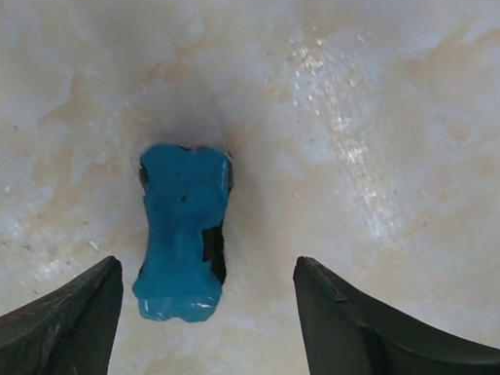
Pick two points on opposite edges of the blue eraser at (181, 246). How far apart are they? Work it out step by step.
Real size ~ 6.7 cm
Endpoints: (177, 317), (187, 149)
Size in the image = sqrt((187 - 177)**2 + (317 - 149)**2) = 168 px
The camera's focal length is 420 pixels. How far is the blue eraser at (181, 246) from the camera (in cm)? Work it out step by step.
Depth = focal length * real size / size in the image = 420 * 6.7 / 168 = 16.8 cm
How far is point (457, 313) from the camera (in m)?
0.20
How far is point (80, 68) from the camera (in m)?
0.17
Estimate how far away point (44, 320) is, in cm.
8.8
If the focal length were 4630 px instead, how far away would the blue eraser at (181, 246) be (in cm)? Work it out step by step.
Depth = focal length * real size / size in the image = 4630 * 6.7 / 168 = 184.6 cm
